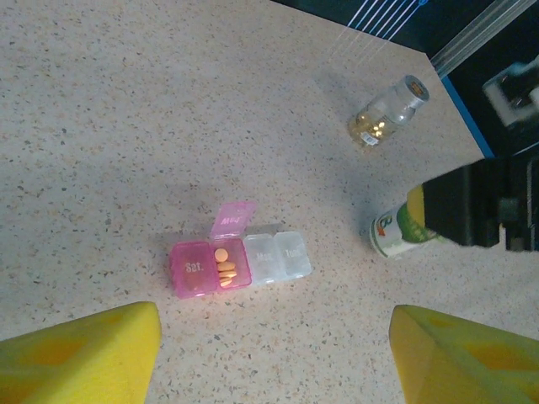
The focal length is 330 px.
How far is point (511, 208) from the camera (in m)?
0.21
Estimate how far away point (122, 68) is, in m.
0.31
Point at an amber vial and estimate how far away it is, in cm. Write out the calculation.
Location: (383, 116)
Endpoints: (376, 96), (400, 126)
Span in the image = √((400 - 376)² + (126 - 96)²) = 38 px
Physical span ≈ 4.7 cm
Depth = focal length × physical span / span in the image = 330 × 4.7 / 38 = 40.8 cm
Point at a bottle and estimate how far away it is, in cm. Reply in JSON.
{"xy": [389, 235], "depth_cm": 32.3}
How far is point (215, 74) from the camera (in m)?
0.37
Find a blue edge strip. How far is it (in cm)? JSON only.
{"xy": [468, 119], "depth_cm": 67.9}
